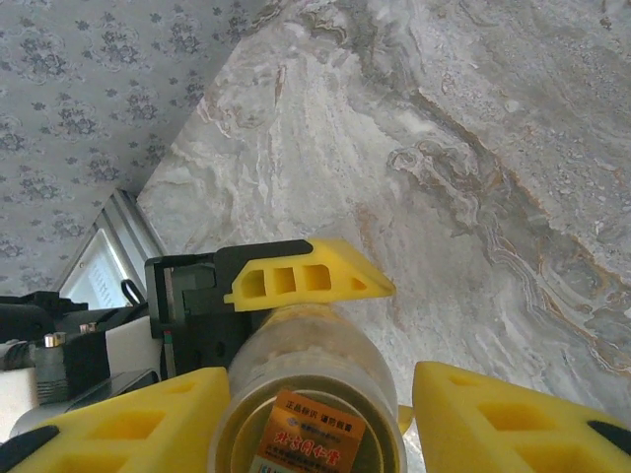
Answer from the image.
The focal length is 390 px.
Give the depth of the spot at 58,304 relative to the camera. 0.244 meters
Report the depth value at the spot at 84,150. 0.548 meters
From the camera's point of view, is the spot at 229,82 or the spot at 354,404 farther away? The spot at 229,82
